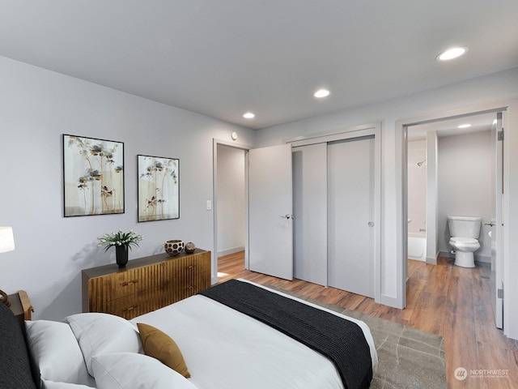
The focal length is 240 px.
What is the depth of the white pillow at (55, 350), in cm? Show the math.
Opposite edges: (25, 321), (94, 388)
Real span: about 40.8 cm
Apparent span = sqrt((94 - 25)^2 + (388 - 321)^2) = 96 px
Depth = focal length * real span / apparent span = 240 * 40.8 / 96 = 102.0 cm
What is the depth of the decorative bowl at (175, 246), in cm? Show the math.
Opposite edges: (164, 247), (184, 247)
Real span: about 23.3 cm
Apparent span = 184 - 164 = 20 px
Depth = focal length * real span / apparent span = 240 * 23.3 / 20 = 279.6 cm
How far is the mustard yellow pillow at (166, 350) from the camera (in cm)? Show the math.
Opposite edges: (137, 323), (190, 377)
Real span: about 36.0 cm
Apparent span = sqrt((190 - 137)^2 + (377 - 323)^2) = 76 px
Depth = focal length * real span / apparent span = 240 * 36.0 / 76 = 113.7 cm
